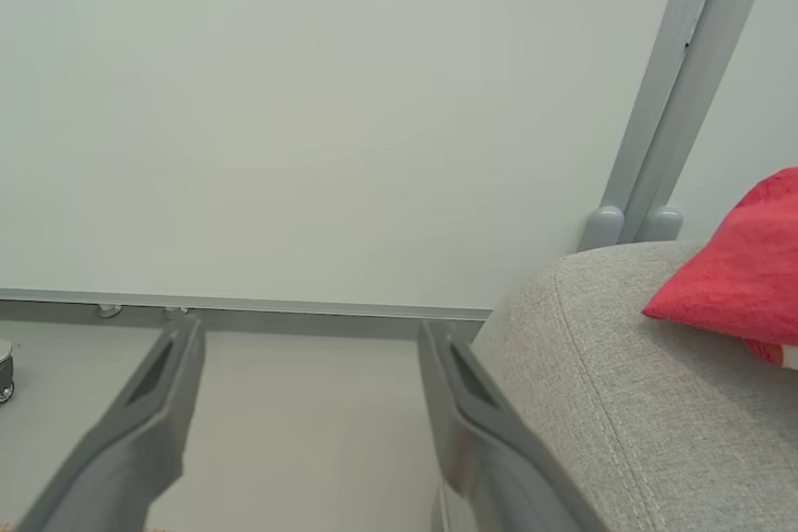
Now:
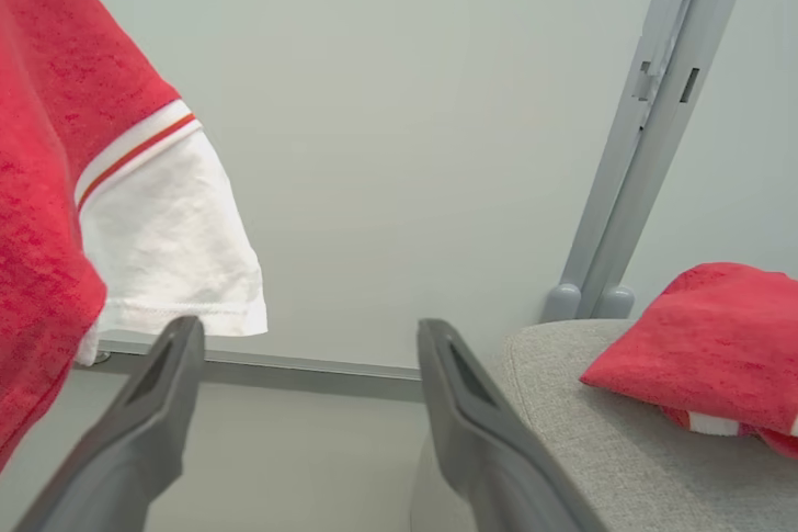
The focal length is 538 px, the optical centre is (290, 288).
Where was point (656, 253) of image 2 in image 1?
[711, 166]
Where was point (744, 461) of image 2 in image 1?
out of view
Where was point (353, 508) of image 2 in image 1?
[381, 455]
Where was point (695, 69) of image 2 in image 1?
out of view
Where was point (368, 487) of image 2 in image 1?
[396, 432]
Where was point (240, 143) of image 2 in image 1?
[238, 67]
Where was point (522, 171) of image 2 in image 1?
[558, 79]
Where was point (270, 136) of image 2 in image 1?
[270, 57]
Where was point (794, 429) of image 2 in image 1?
out of view
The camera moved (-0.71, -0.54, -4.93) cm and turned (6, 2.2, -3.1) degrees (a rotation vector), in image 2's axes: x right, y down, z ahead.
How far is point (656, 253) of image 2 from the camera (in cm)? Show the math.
In image 1: (711, 166)
Lens distortion: too large to triangulate
Depth: about 65.4 cm
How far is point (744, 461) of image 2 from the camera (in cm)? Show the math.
In image 1: out of view, so can't triangulate
Depth: about 27.9 cm
